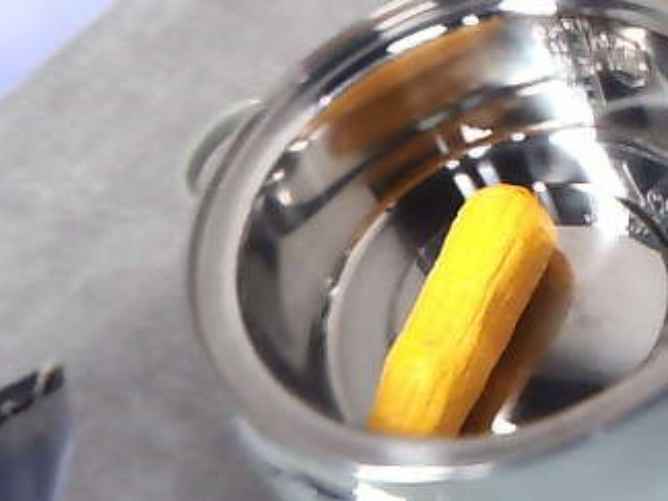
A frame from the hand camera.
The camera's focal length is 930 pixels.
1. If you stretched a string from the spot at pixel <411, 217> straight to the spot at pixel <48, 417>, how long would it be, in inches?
13.5 inches
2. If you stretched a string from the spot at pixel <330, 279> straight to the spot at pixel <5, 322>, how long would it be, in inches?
10.9 inches
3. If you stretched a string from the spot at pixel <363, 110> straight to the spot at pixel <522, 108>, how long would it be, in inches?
3.0 inches
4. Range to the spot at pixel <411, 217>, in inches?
17.8 inches
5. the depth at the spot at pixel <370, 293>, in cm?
44.0 centimeters
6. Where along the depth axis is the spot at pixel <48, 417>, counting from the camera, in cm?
11.9 centimeters
